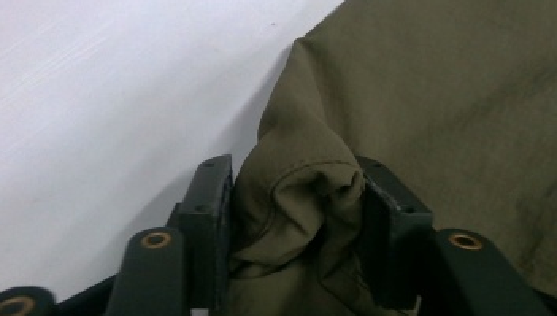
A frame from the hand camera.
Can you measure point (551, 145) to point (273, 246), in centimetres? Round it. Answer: The straight-line distance between point (551, 145) and point (273, 246) is 9 cm.
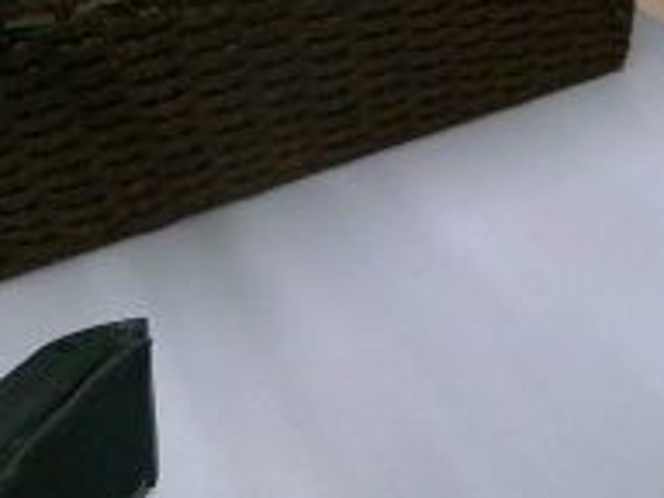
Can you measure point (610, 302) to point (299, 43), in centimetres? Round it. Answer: The straight-line distance between point (610, 302) and point (299, 43) is 18 cm.
